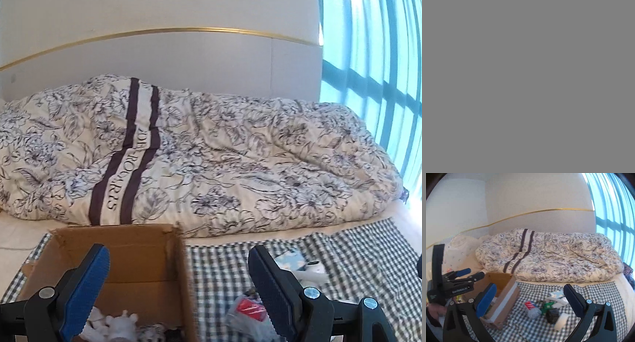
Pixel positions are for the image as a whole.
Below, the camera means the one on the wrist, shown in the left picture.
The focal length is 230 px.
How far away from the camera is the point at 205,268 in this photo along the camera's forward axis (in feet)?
1.47

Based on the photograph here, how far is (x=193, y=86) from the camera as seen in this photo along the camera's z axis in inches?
45.64

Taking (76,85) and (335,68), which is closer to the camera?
(76,85)

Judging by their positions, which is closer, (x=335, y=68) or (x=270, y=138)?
(x=270, y=138)

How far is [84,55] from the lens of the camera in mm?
1012

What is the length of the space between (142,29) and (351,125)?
109.6cm

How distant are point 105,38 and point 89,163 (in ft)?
2.64

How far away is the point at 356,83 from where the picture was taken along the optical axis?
1264 mm

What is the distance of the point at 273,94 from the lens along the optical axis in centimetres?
121.7

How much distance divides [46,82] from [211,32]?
1.00 m

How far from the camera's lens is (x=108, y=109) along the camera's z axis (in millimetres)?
712

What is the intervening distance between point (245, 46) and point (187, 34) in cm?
31.6

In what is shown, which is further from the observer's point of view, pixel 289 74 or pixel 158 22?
pixel 289 74

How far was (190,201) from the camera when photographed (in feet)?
1.80

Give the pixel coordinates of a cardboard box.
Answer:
(183, 288)

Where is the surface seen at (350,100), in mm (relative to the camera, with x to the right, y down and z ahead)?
(992, -503, 1320)

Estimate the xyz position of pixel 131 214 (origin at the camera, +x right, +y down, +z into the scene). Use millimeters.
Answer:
(-192, 105, 518)

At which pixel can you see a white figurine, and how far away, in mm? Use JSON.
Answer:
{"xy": [123, 332], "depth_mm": 253}

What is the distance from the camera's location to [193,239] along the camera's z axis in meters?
0.52
